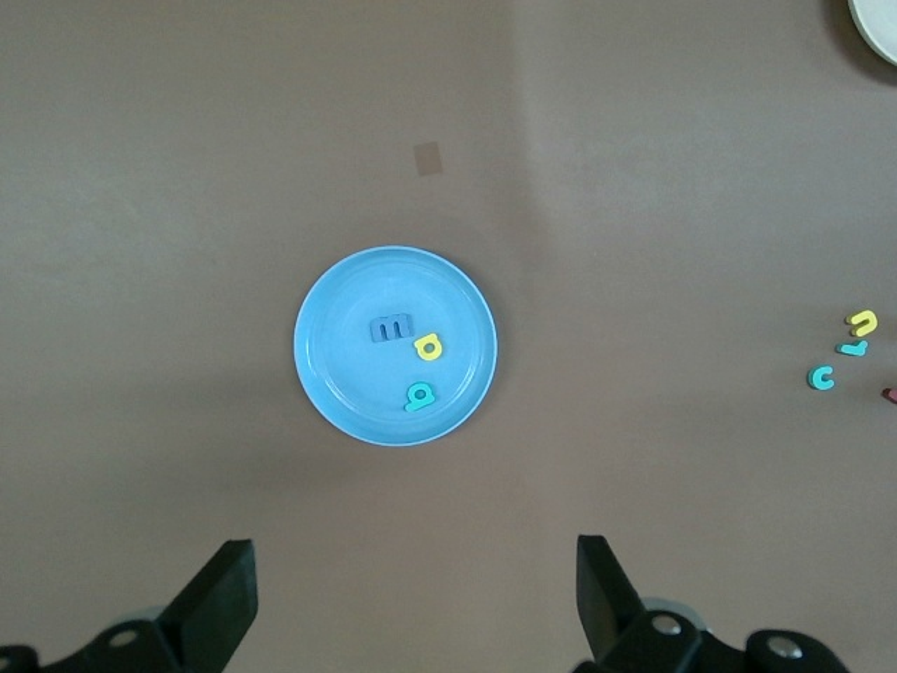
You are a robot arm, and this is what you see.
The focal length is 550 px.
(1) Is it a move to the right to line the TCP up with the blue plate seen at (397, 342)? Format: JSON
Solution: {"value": false}
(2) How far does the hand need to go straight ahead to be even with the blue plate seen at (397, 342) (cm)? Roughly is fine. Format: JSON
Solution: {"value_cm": 39}
